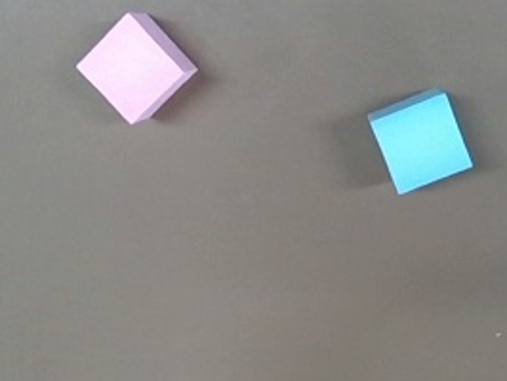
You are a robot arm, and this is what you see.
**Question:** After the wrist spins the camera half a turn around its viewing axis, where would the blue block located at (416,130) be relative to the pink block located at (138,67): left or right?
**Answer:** Left

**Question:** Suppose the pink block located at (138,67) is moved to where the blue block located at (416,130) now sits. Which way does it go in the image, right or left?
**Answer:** Right

